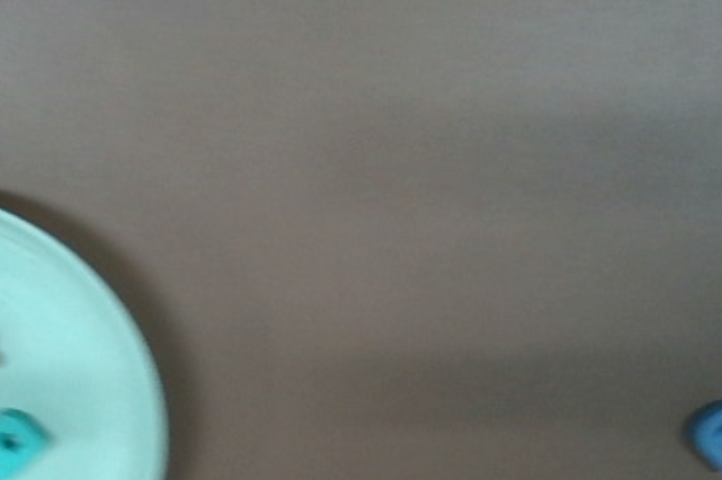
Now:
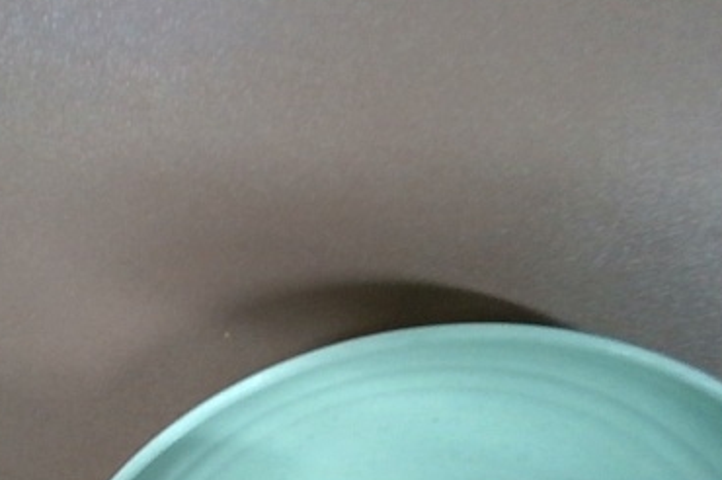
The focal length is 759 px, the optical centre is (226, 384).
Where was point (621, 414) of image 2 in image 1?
out of view
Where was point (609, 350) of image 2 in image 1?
out of view
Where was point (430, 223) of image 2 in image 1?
out of view
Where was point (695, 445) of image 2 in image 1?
out of view
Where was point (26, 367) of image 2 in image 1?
out of view
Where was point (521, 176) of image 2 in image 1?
out of view
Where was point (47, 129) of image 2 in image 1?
out of view
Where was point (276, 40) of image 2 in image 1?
out of view
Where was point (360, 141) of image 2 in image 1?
out of view
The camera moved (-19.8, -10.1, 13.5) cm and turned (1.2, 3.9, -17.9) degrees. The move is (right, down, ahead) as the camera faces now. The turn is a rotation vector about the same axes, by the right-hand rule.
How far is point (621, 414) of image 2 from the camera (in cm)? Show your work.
In image 1: out of view, so can't triangulate
Depth by eye ≈ 16.7 cm
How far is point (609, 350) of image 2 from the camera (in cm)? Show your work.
In image 1: out of view, so can't triangulate
Depth by eye ≈ 14.5 cm
